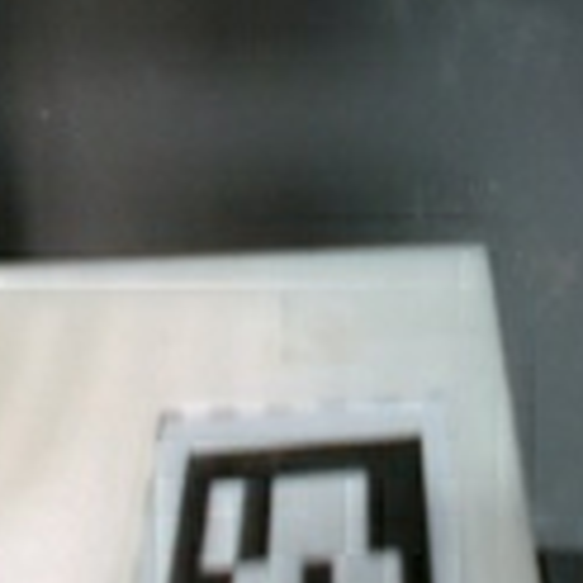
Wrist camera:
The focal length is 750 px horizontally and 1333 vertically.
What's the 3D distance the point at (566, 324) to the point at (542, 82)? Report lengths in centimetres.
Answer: 3.7 cm.
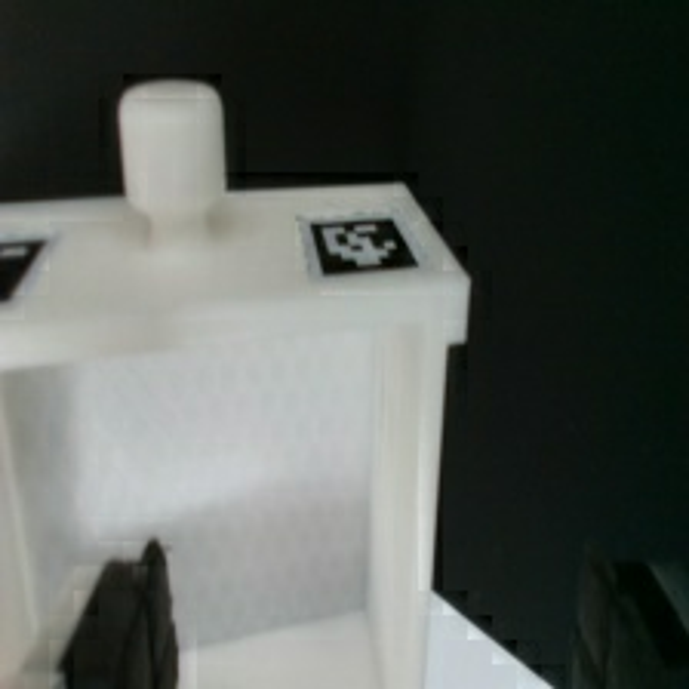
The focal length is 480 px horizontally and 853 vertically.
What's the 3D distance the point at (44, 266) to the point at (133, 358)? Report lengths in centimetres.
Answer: 3.6 cm.
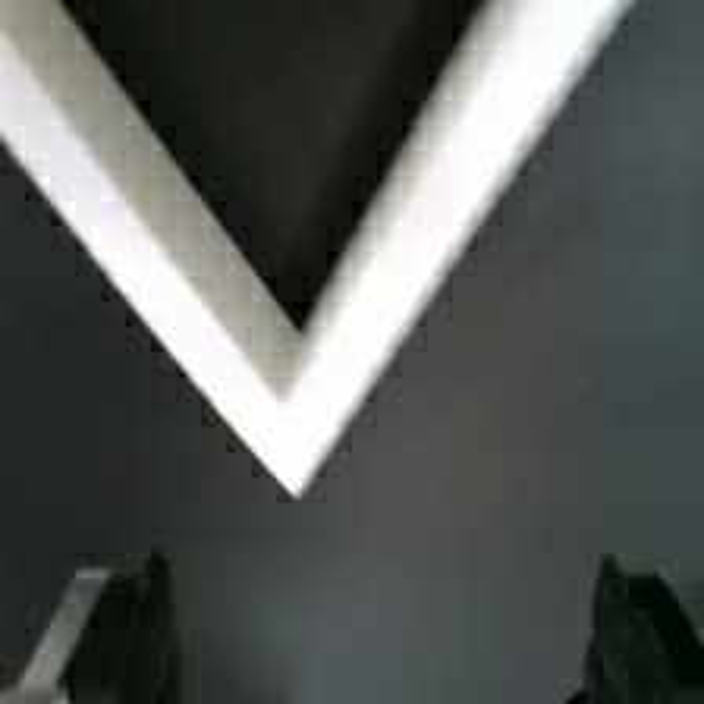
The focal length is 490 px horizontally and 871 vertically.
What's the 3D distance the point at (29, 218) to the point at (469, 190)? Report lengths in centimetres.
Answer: 18.9 cm.
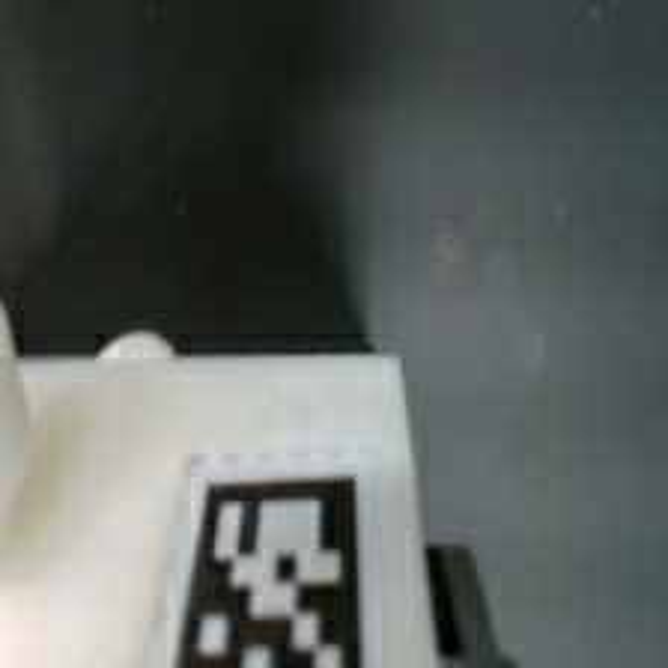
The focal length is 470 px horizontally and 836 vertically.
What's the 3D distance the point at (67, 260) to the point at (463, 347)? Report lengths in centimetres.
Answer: 11.0 cm.
